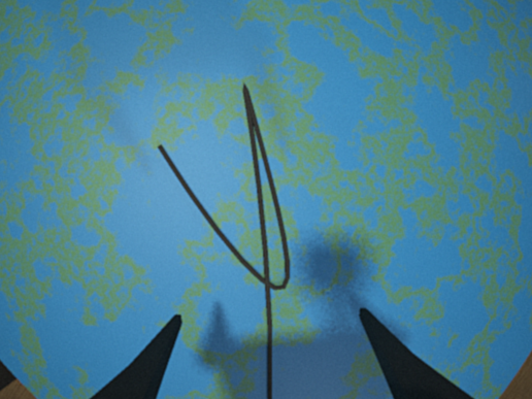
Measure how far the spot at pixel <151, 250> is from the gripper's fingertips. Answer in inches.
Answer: 4.3 inches.
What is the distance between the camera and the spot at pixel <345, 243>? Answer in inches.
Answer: 8.7 inches.
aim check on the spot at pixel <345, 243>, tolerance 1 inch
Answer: No.
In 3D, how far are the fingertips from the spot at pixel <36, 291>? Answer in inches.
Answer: 7.5 inches.
